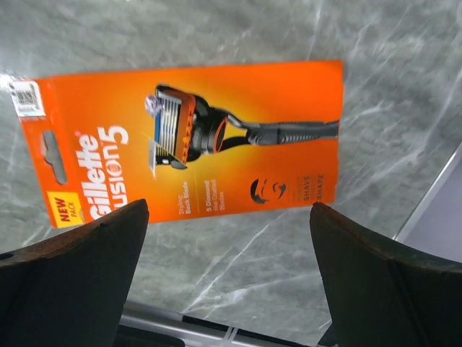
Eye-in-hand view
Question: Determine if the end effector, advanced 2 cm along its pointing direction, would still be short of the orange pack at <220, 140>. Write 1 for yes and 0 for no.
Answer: 1

